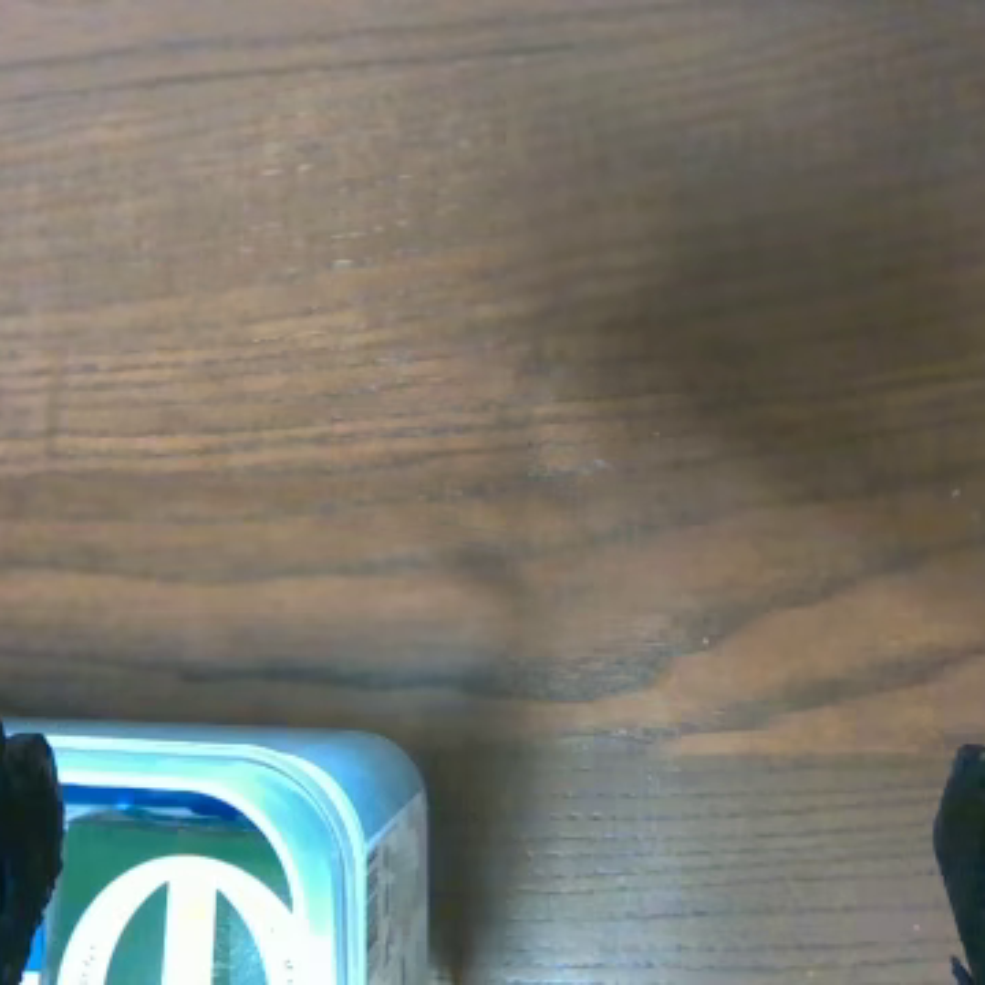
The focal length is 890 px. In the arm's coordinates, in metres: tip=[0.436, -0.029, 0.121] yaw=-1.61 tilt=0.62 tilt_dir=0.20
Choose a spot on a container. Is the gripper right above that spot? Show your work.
Container: pixel (236, 876)
Spot straight below the gripper: (587, 717)
Offset right in the picture ≈ -0.064 m
Offset up in the picture ≈ -0.027 m
Picture right, in the arm's axes = (cos(yaw), sin(yaw)) = (cos(-1.61), sin(-1.61)) = (-0.039, -0.999)
Picture up, in the arm's axes = (-sin(yaw), cos(yaw)) = (0.999, -0.039)
Move = offset right · picture right + offset up · picture up = -0.064 · (-0.039, -0.999) + (-0.027) · (0.999, -0.039) = (-0.024, 0.065) m
New position = tip + move = (0.436, -0.029) + (-0.024, 0.065) = (0.412, 0.036) m
Distance to move = √((-0.024)² + 0.065²) = 0.069 m
Lined up (within 0.02 m)? 0.069 ≥ 0.02, so no
